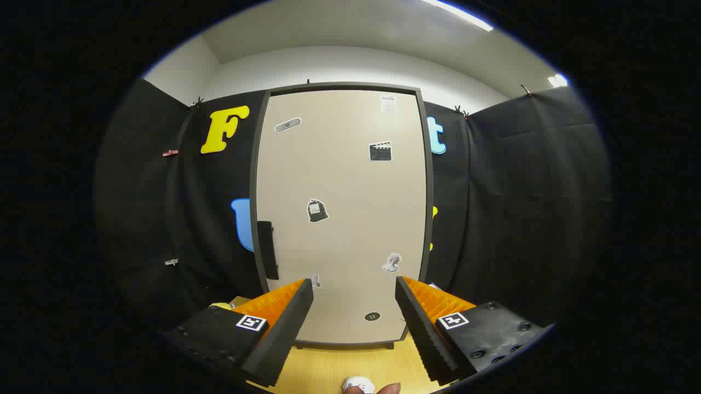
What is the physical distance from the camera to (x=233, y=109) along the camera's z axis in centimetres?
72.4

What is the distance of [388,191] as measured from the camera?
13.87 inches

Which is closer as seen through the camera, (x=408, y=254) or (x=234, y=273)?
(x=408, y=254)

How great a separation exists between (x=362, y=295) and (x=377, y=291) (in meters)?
0.035

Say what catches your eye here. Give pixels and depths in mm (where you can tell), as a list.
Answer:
- counter (339, 369)
- shoe cabinet door (342, 219): 351 mm

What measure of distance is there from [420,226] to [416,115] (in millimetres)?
288

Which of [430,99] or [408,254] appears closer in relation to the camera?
[408,254]

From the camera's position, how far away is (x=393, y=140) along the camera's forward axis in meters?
0.348

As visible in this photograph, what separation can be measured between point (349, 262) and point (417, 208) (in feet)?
0.626

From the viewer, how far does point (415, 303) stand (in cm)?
9.6

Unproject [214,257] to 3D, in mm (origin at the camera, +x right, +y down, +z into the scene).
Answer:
(-699, 307, 661)

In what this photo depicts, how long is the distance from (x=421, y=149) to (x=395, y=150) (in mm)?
61

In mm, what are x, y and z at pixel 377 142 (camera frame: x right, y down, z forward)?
(47, -147, 348)

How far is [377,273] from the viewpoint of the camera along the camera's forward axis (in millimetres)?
359

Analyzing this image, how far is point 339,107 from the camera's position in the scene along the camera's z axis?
344 millimetres

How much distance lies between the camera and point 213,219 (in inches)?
26.85

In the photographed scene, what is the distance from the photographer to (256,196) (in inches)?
13.47
